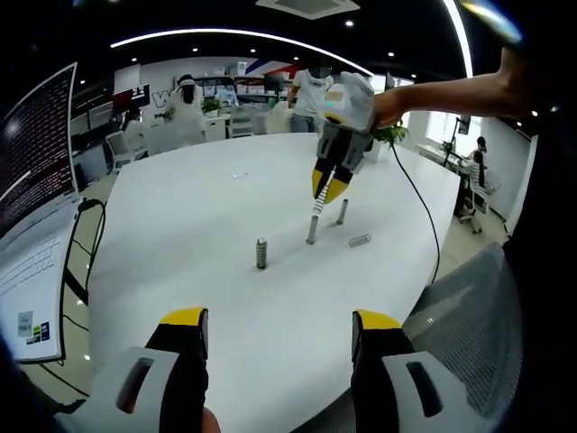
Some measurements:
1. Please compare the spot at pixel x=181, y=124 and the spot at pixel x=400, y=109 and say which is nearer to the camera.
The spot at pixel x=400, y=109
2. Check whether the distance from the camera to the spot at pixel x=151, y=354 is below 4.2 in. True or false?
True
3. How distant is the spot at pixel x=334, y=316 from the spot at pixel x=151, y=354? Round it.
9 in
4. What's the depth to the spot at pixel x=407, y=161? Round it.
43 in
5. What distance is the spot at pixel x=141, y=189 from the camera at? Round it.
20 in
6. Can you tell how far the spot at pixel x=334, y=316 is from the camera? Round it.
9 in
7. How far off is the spot at pixel x=161, y=209 from whoever took this picture? Round it.
17 in
